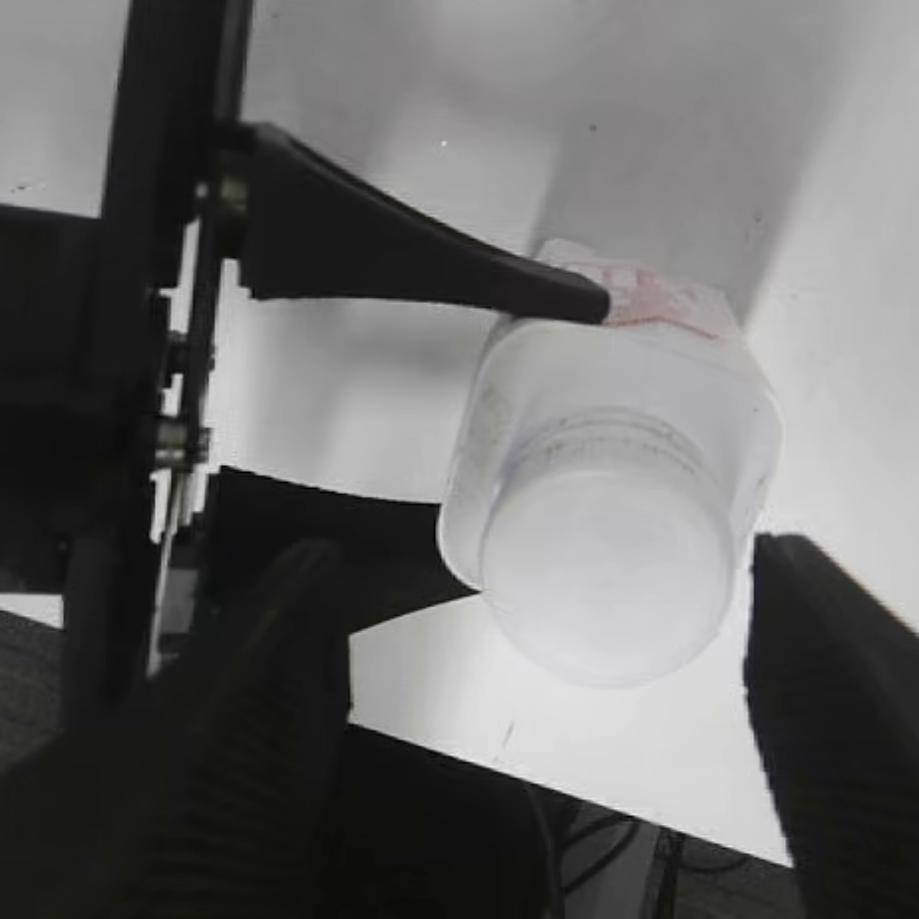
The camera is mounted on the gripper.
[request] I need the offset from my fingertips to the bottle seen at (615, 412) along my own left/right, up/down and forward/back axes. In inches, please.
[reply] right by 0.5 inches, up by 0.2 inches, forward by 1.8 inches
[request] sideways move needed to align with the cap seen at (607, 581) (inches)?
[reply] right by 0.4 inches
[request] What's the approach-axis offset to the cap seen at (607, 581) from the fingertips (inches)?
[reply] roughly 0.9 inches
